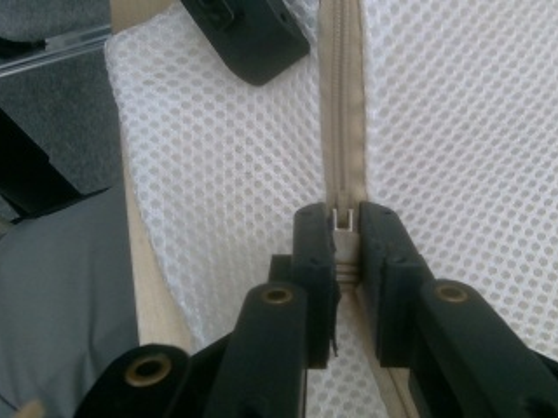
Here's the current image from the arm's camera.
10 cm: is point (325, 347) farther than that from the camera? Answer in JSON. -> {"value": false}
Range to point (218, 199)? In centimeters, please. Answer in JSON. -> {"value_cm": 11.4}
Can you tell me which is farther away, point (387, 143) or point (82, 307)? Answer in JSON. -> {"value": "point (82, 307)"}
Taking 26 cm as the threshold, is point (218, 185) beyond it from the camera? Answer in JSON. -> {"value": false}
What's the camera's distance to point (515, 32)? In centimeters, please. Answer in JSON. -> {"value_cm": 11.6}
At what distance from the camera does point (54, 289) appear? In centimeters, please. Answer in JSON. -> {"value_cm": 21.5}
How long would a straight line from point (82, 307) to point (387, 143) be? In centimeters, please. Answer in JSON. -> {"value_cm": 18.5}
